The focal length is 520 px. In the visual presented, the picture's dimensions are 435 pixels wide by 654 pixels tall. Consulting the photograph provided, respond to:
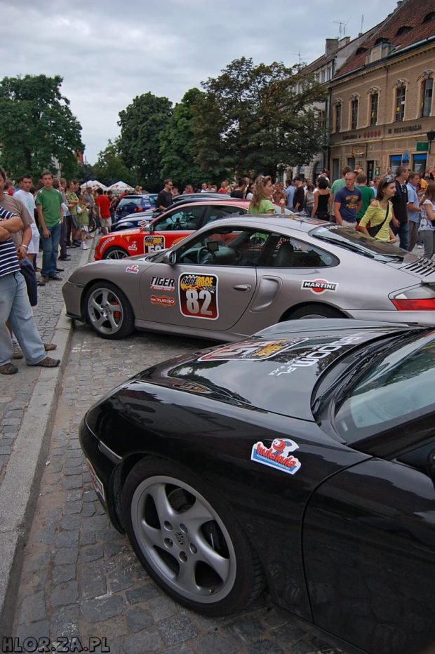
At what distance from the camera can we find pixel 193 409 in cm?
220

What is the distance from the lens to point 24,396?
436 centimetres

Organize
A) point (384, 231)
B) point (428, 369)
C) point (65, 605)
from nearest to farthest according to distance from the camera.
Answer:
1. point (428, 369)
2. point (65, 605)
3. point (384, 231)

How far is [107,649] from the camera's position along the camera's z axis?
2084 mm

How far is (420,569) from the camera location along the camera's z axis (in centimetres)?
148

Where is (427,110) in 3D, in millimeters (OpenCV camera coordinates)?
(13328, -13728, 33031)

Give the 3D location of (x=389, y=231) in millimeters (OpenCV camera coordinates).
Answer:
(2796, -1543, 8453)

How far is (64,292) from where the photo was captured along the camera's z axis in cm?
649

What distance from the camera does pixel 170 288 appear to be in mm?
5664

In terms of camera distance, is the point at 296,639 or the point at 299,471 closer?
the point at 299,471

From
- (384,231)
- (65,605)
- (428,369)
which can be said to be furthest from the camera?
(384,231)

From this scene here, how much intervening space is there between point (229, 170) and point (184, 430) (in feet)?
139

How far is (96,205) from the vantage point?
2123 cm

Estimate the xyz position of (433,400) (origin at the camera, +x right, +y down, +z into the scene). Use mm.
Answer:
(716, 242, 1722)

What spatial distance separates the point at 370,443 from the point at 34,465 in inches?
91.6

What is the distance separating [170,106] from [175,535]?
69354 mm

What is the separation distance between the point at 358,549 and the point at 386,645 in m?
0.31

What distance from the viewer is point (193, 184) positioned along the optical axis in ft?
166

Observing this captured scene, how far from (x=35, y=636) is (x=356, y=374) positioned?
5.68 feet

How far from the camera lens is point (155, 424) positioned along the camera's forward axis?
7.30 ft

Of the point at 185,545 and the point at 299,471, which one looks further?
the point at 185,545

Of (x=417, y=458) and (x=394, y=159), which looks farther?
(x=394, y=159)

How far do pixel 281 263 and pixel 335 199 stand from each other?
170 inches
